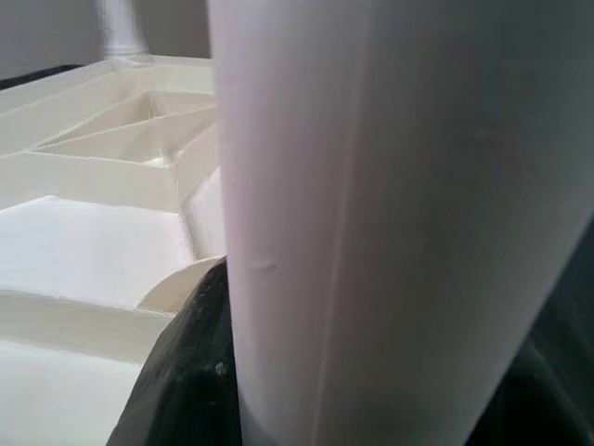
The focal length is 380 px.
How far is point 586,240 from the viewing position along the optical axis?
69mm

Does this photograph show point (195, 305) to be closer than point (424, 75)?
No

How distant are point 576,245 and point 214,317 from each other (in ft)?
0.211

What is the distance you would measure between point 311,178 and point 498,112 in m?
0.024

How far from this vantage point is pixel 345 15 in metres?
0.041

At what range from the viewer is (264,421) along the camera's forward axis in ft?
0.197

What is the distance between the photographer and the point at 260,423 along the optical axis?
0.061 metres

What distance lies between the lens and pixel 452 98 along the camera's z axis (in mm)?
44

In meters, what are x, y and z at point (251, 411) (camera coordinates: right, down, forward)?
(-0.007, 0.031, 0.061)

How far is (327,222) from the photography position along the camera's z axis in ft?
0.174

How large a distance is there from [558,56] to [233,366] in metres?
0.060

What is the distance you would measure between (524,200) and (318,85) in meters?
0.031

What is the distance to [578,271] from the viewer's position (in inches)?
2.68

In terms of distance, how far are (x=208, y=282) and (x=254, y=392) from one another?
0.021 metres

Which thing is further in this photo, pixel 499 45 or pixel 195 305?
pixel 195 305

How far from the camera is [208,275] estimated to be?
73 mm

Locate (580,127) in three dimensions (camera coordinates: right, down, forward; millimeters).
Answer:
(35, -11, 46)

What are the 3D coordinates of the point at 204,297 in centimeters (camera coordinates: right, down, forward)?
(-1.6, 1.4, 6.6)

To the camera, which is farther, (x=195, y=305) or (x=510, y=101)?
(x=195, y=305)

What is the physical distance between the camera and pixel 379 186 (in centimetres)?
5.0

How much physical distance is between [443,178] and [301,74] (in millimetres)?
22
